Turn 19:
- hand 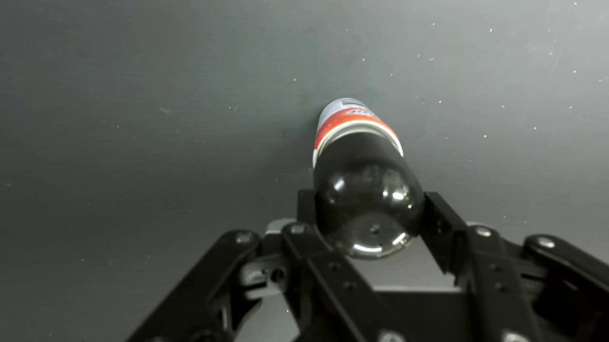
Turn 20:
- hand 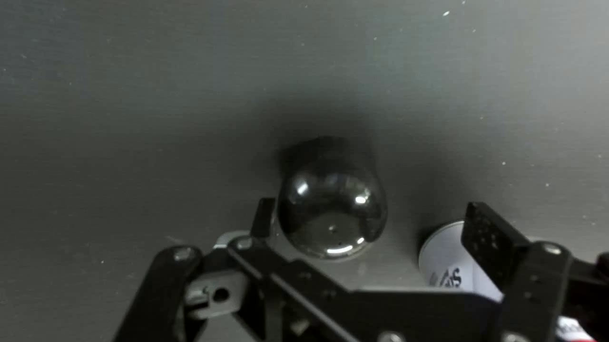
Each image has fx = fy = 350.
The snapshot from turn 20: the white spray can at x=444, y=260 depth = 7.1in
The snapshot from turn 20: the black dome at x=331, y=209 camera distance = 6.0in
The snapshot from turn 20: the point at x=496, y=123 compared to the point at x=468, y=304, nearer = The point at x=468, y=304
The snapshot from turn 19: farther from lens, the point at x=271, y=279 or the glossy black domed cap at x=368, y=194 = The glossy black domed cap at x=368, y=194
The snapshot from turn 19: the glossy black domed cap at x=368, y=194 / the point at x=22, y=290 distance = 18.5in
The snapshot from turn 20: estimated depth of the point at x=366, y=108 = 7.1in
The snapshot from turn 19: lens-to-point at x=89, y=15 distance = 12.4in
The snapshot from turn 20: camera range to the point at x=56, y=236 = 8.6in
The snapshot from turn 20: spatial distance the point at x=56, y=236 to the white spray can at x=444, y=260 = 9.1in
